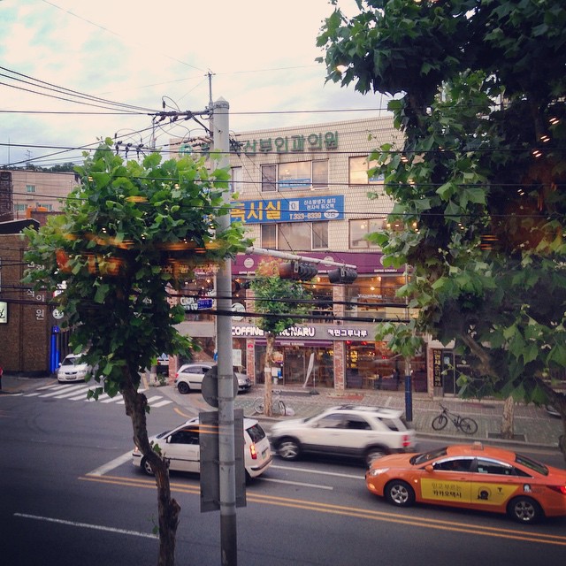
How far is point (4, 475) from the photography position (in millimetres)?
12906

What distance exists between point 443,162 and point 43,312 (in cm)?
2821

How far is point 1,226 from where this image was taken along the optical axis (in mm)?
29094

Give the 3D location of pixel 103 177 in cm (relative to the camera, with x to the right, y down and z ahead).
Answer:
(-230, -136, 654)

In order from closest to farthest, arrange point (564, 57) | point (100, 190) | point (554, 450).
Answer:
point (564, 57)
point (100, 190)
point (554, 450)

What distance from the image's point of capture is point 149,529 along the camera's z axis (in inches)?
381

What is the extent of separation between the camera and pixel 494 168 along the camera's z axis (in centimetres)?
671

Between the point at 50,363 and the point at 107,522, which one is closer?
the point at 107,522

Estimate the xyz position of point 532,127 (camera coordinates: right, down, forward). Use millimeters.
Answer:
(3268, -2030, 6645)

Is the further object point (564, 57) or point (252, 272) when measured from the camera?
point (252, 272)

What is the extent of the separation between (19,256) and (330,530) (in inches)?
989

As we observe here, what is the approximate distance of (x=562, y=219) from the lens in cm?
602

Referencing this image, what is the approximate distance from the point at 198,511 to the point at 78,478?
3900 mm

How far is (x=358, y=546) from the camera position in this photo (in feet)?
29.5

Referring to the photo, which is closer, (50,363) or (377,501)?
(377,501)

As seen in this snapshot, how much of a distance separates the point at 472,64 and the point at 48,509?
445 inches

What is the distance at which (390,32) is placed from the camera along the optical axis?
238 inches

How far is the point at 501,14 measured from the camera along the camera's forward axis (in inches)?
218

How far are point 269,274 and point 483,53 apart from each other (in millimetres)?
14450

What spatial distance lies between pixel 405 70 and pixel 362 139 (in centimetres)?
1893

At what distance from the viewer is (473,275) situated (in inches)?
224

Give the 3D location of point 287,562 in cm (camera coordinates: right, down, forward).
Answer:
(8, 464, 845)

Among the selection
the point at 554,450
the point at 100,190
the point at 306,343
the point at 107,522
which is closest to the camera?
the point at 100,190
